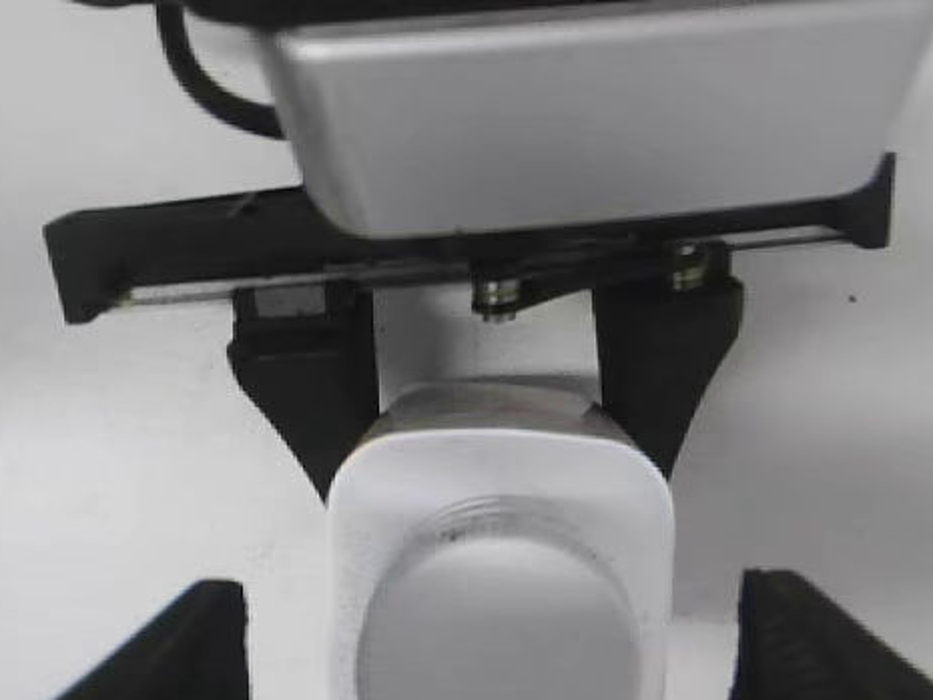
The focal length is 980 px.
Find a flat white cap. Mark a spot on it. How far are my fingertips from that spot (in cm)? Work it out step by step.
Where the fingertips would meet: pixel (494, 650), depth ≈ 12.1 cm
Flat white cap: pixel (494, 674), depth ≈ 12.8 cm
Forward = object depth - fingertip depth = 12.8 - 12.1 = 0.7 cm
Right of the fingertips ≈ 0.0 cm
Down from the fingertips ≈ 0.5 cm
Distance = √(forward² + right² + down²) = √(0.7² + 0.0² + 0.5²) = 0.9 cm
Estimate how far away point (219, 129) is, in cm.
23.0
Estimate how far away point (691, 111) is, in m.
0.101
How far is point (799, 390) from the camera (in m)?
0.240
